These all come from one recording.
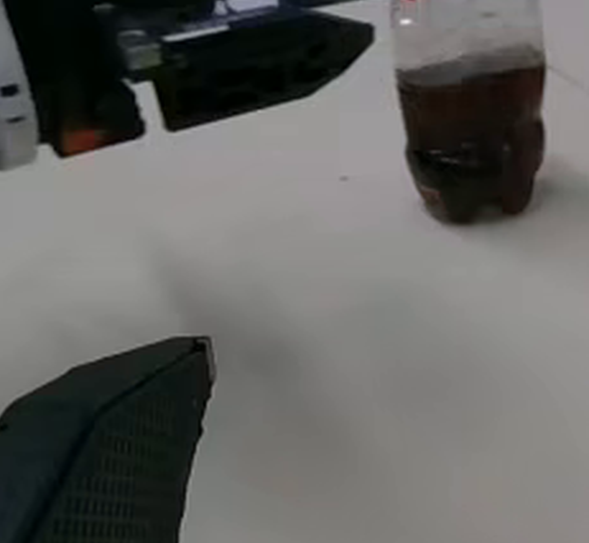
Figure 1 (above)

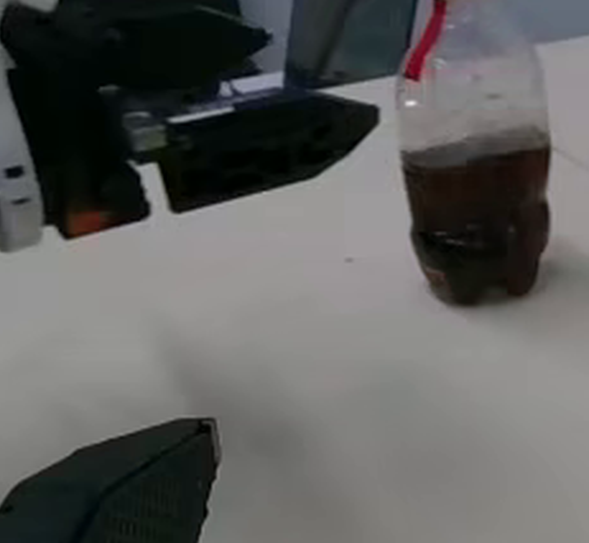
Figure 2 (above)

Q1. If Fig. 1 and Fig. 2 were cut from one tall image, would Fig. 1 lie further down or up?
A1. Down.

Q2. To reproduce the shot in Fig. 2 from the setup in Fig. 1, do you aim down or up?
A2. Up.

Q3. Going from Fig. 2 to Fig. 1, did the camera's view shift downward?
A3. Yes.

